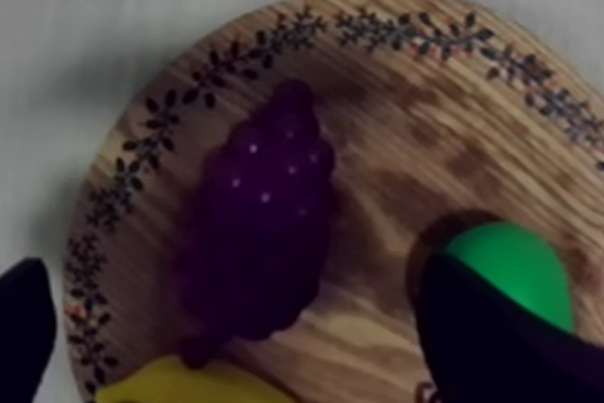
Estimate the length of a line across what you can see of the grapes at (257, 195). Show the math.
Actual size ≈ 10.4 cm
Endpoints: (246, 339), (265, 102)
Apparent size = √((265 − 246)² + (339 − 102)²) = 238 px
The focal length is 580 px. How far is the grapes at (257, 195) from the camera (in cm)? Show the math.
Distance = focal length × actual size ÷ apparent size = 580 × 10.4 ÷ 238 = 25.3 cm
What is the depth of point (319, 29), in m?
0.276
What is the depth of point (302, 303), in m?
0.246
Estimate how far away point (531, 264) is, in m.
0.216
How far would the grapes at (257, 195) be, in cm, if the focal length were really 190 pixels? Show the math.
Distance = focal length × actual size ÷ apparent size = 190 × 10.4 ÷ 238 = 8.3 cm
